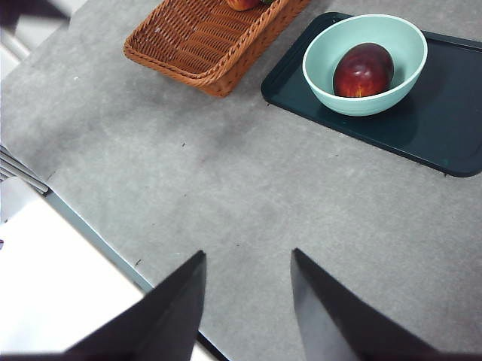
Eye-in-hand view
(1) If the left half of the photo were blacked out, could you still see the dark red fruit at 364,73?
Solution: Yes.
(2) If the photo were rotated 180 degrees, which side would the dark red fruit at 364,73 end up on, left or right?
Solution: Left.
